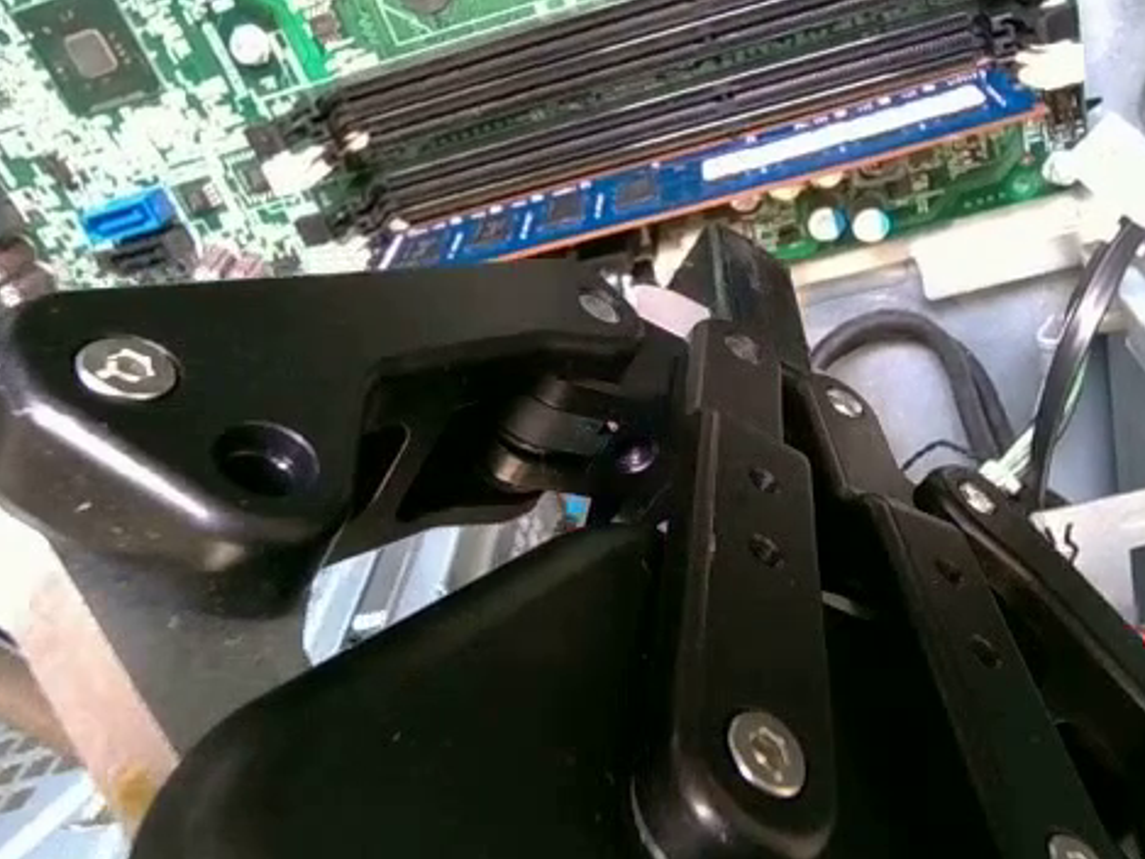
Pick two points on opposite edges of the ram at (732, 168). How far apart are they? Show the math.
Physical size ≈ 12.9 cm
Edge pixels: (384, 265), (1024, 88)
Size in the image = √((1024 − 384)² + (265 − 88)²) = 664 px
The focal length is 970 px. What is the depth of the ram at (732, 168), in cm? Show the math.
Depth = focal length × physical size ÷ size in the image = 970 × 12.9 ÷ 664 = 18.8 cm
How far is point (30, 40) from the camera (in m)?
0.196
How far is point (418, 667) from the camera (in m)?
0.064
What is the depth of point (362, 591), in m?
0.197
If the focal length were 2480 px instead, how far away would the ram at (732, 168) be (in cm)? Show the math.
Depth = focal length × physical size ÷ size in the image = 2480 × 12.9 ÷ 664 = 48.2 cm
